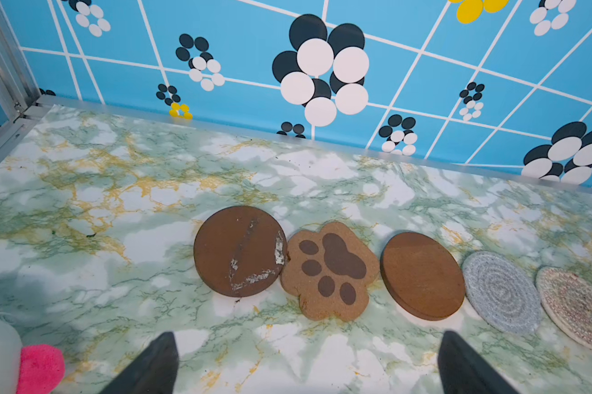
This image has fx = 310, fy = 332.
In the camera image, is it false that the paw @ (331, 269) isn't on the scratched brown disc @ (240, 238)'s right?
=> Yes
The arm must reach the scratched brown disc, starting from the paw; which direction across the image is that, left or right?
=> Left
